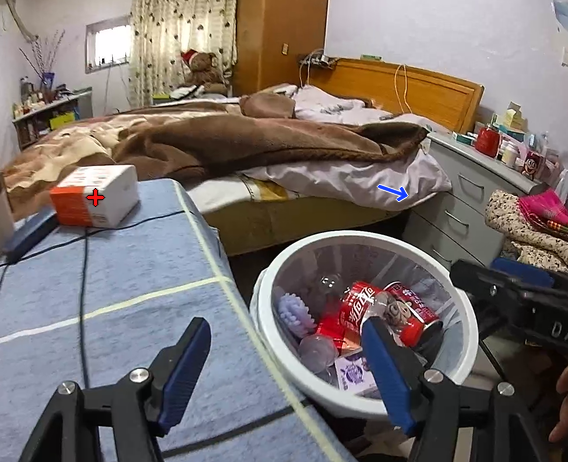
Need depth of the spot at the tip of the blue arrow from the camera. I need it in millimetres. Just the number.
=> 778
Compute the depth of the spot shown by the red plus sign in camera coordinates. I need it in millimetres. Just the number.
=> 307
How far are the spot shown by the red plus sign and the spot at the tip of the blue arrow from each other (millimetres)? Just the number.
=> 793
